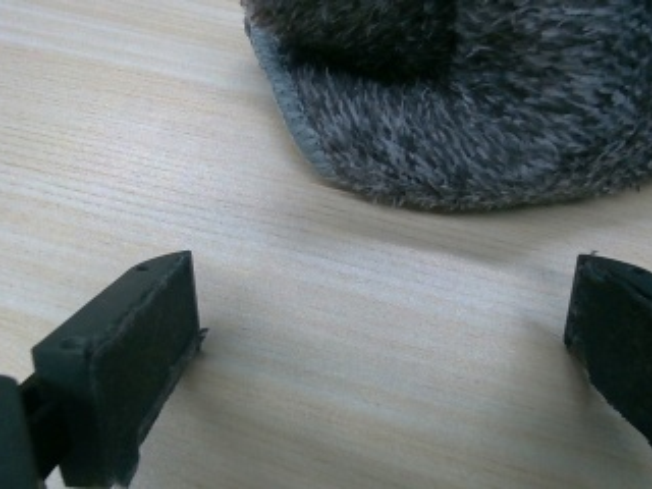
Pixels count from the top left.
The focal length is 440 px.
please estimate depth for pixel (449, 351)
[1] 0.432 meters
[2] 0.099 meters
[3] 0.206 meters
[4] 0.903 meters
2
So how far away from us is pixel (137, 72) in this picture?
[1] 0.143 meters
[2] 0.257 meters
1
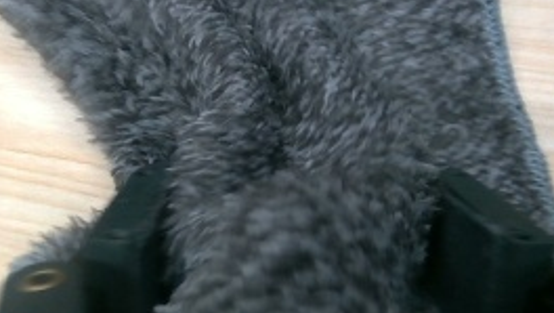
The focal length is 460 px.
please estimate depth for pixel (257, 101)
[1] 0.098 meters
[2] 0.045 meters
1
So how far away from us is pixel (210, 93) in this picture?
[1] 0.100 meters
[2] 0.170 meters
1
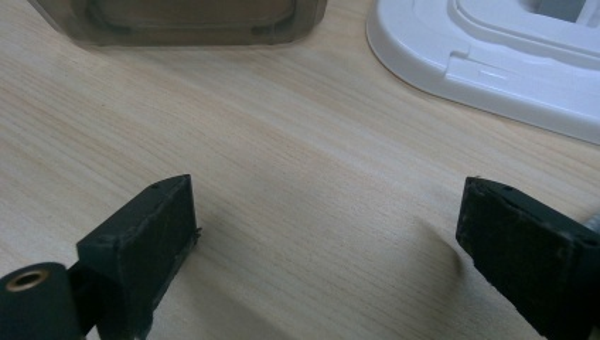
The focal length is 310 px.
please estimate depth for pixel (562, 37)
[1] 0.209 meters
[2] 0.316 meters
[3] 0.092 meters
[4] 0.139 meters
4
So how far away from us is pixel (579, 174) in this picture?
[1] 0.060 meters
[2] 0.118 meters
2
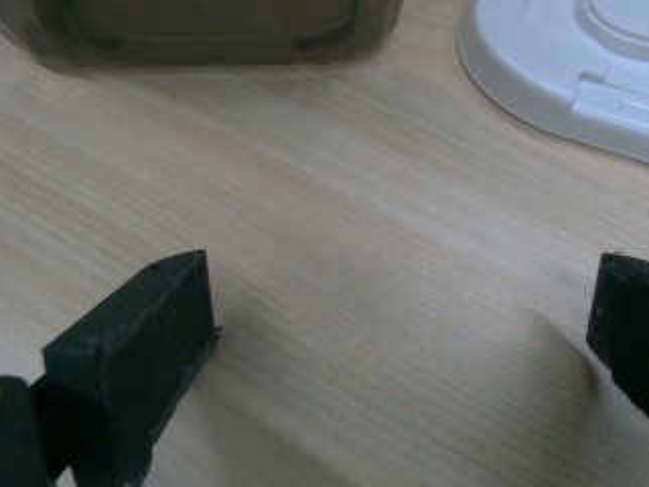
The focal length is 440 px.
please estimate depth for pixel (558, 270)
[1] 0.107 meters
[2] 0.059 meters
1
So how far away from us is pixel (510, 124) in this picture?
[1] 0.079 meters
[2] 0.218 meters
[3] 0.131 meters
3
